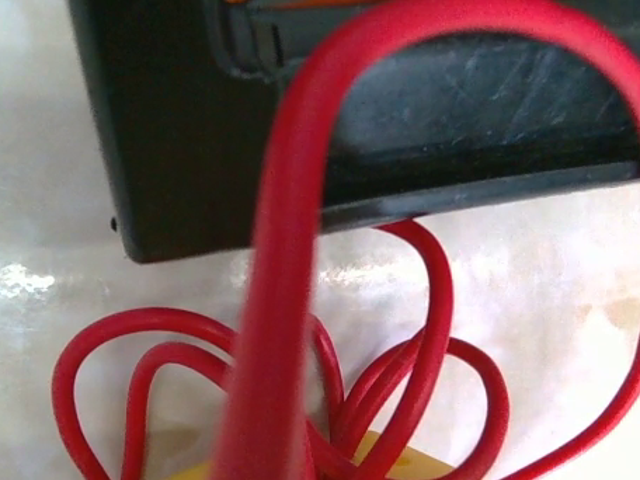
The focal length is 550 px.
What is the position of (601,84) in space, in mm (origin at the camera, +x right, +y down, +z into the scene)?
(32, -18, 63)

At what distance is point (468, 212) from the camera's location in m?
0.103

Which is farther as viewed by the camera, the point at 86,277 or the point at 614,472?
the point at 614,472

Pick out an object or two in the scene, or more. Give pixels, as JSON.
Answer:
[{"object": "black bin", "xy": [176, 87]}]

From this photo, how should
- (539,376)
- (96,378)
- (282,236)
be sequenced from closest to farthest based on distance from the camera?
1. (282,236)
2. (96,378)
3. (539,376)

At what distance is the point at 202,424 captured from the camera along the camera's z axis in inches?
3.47

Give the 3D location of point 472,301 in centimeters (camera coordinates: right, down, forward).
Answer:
(2.9, 1.2, 10.4)

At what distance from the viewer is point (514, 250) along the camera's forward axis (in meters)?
0.107

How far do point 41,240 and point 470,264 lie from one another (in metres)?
0.073

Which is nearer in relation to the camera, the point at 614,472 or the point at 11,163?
the point at 11,163

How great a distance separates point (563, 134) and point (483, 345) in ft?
0.168

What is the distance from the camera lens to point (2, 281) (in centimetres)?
7.9

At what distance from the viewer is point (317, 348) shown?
3.64 inches

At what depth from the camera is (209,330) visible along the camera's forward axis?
78 millimetres

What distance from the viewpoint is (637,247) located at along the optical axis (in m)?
0.116

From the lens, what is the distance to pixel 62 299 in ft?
0.269

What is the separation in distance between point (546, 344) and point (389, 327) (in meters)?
0.035
